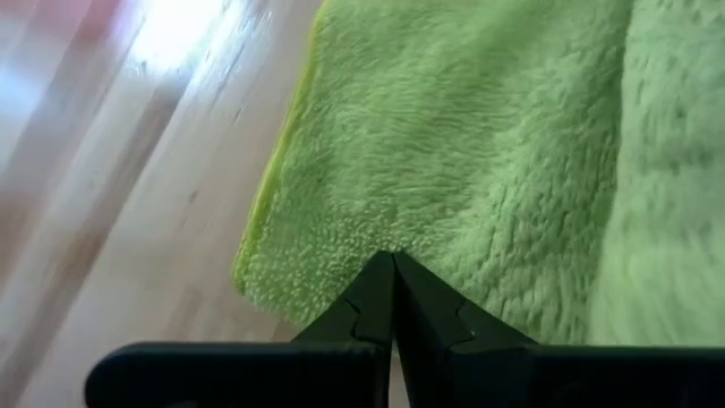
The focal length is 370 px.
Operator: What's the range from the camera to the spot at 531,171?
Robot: 9.4 cm
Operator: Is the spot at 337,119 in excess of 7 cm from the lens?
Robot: yes
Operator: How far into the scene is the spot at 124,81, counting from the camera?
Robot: 12.0 cm
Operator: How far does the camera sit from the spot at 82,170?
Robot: 12.3 cm
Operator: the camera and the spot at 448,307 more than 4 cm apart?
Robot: yes
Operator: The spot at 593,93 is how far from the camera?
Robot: 9.3 cm
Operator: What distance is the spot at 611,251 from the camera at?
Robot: 8.9 cm
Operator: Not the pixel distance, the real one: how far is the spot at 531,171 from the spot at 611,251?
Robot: 2.7 cm
